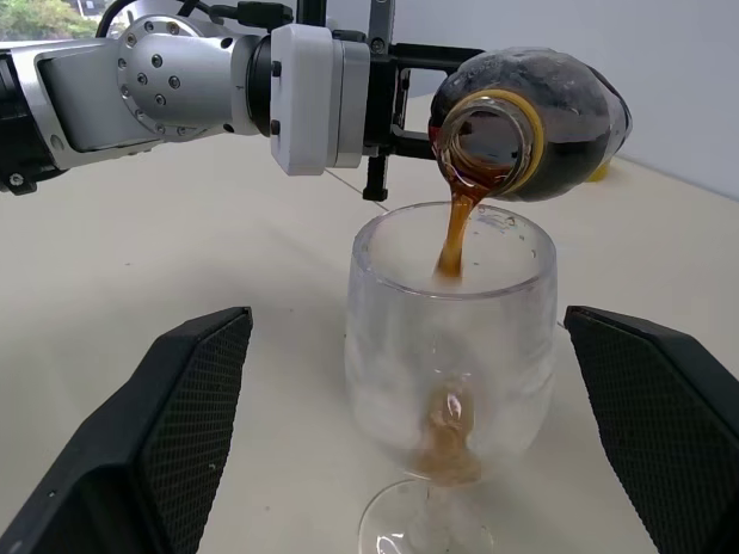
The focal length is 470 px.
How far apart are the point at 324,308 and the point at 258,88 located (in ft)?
0.642

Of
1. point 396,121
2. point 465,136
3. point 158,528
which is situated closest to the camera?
point 158,528

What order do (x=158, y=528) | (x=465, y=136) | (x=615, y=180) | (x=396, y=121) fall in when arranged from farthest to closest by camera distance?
(x=615, y=180) → (x=396, y=121) → (x=465, y=136) → (x=158, y=528)

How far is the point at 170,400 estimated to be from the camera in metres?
0.064

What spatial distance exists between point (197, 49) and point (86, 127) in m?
0.071

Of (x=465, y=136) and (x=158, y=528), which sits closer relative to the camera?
(x=158, y=528)

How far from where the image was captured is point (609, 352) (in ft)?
0.287

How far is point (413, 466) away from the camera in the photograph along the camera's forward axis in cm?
15.2

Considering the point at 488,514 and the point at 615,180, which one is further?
the point at 615,180

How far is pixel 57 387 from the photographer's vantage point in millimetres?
297

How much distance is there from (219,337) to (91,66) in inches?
8.18

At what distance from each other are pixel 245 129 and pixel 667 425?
0.211 metres

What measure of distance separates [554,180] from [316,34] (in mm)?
93

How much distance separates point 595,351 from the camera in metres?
0.093

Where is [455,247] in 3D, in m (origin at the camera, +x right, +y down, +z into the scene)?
(0.026, -0.009, 0.142)

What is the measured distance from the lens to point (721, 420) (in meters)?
0.062

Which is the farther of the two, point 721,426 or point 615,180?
point 615,180

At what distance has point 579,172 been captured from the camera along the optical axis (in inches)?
5.69

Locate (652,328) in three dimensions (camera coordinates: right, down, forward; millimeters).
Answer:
(48, 9, 81)

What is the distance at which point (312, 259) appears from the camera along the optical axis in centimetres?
43.0

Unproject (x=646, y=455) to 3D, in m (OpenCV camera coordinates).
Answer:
(0.045, 0.029, 0.076)

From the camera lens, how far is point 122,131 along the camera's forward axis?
0.235 m

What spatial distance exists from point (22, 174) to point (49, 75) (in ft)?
0.169
